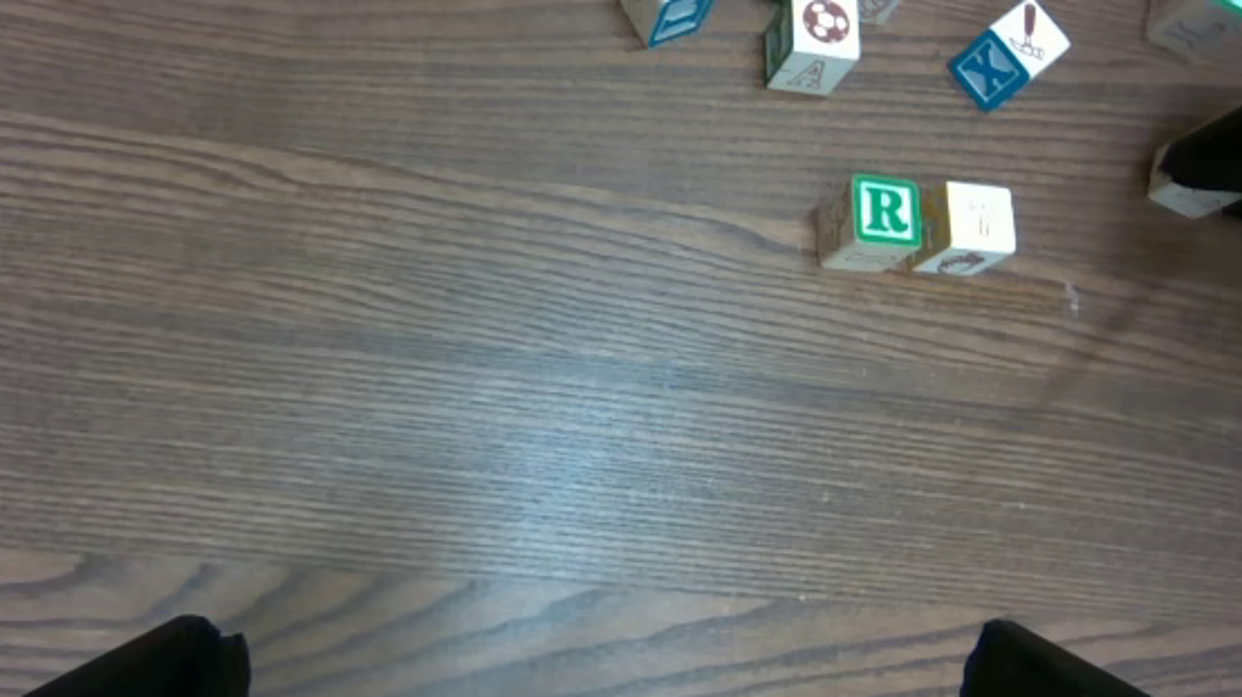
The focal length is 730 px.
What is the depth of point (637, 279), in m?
0.30
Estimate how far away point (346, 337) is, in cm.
27.9
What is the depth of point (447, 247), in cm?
29.3
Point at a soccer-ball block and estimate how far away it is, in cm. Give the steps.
Pixel: (812, 34)
Edge pixels: (765, 48), (859, 48)
Size in pixels = 859 − 765 = 94 px
True size ≈ 4.0 cm
Distance from the camera = focal length × true size / size in pixels = 730 × 4.0 / 94 = 31.1 cm
